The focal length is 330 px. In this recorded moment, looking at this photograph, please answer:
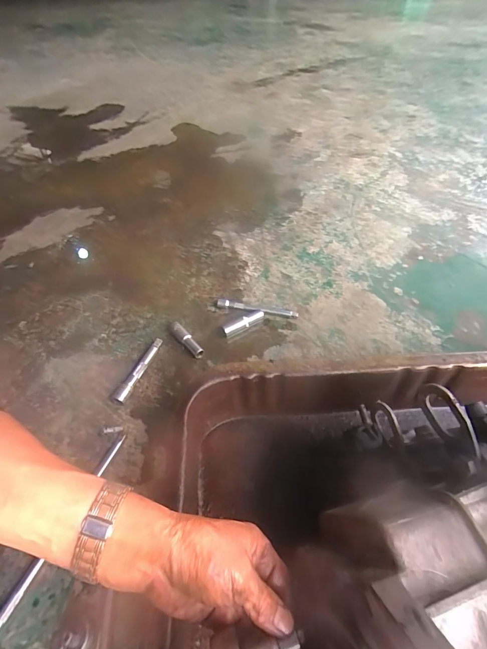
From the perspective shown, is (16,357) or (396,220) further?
(396,220)

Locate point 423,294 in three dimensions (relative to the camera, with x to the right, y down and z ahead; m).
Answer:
(0.341, -0.056, 0.629)

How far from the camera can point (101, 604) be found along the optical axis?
1.174ft

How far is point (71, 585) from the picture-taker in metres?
0.37

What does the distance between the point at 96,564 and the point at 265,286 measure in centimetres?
51.7

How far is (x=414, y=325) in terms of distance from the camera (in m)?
0.58

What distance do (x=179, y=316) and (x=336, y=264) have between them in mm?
344

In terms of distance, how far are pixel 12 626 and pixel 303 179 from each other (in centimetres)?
101.9

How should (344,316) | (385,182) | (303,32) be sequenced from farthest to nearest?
(303,32) > (385,182) > (344,316)

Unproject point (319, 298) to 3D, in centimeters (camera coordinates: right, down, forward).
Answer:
(14.5, -4.9, 63.2)

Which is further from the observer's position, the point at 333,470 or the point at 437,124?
the point at 437,124

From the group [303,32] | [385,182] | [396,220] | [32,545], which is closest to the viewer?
[32,545]

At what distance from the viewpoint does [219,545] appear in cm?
23.7

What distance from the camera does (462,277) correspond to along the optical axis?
65.1cm

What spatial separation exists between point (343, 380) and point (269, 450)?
0.14 m

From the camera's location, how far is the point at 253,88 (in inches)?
59.31

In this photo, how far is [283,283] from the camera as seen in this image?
0.67 meters

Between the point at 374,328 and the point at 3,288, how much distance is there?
0.74 meters

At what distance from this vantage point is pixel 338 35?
6.420 feet

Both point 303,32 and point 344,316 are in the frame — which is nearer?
point 344,316

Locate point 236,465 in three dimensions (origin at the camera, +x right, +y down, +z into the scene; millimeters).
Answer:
(-9, 189, 446)

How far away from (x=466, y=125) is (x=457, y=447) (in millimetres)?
1230

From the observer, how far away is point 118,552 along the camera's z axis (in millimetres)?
231
